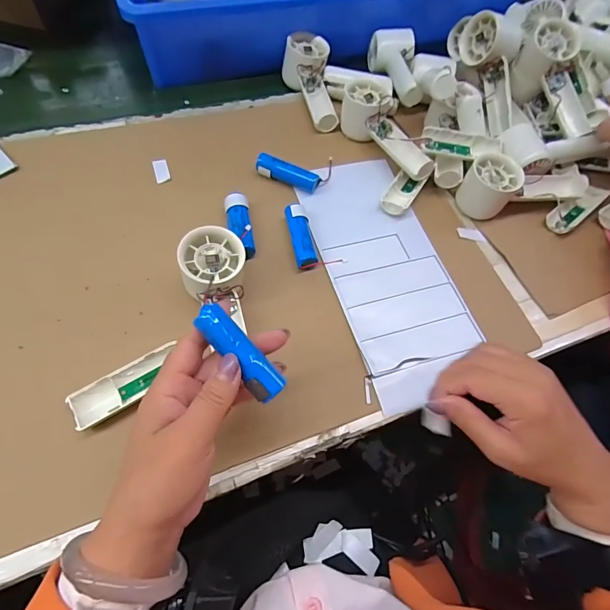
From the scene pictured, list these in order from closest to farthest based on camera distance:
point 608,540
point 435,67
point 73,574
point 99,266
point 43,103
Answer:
point 73,574, point 608,540, point 99,266, point 435,67, point 43,103

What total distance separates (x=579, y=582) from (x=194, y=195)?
0.48m

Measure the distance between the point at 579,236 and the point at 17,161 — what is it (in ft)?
2.13

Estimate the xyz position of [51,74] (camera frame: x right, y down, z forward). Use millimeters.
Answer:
(-393, -357, 617)

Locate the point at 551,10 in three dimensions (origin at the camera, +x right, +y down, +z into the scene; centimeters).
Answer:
(33.4, -39.8, 53.9)

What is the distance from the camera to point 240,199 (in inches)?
16.60

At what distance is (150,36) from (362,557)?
24.01 inches

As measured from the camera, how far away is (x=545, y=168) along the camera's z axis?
0.46 m

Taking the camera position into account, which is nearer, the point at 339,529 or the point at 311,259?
the point at 339,529

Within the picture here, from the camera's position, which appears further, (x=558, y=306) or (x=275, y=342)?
(x=558, y=306)

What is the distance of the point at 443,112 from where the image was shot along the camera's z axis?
0.49m

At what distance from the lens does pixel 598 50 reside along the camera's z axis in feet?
1.72

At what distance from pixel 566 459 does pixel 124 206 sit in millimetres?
457

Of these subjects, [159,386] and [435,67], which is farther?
[435,67]

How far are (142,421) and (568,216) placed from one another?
20.39 inches

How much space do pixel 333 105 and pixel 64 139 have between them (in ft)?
1.08

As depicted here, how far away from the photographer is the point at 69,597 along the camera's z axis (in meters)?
0.21

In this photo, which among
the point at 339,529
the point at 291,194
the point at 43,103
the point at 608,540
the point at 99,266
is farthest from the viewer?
the point at 43,103

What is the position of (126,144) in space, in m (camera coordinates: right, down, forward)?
(-0.214, -0.192, 0.476)

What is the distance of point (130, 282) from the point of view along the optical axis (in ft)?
1.28

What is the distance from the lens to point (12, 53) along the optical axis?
494mm

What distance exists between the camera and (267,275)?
406mm

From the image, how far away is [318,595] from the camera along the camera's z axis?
281mm
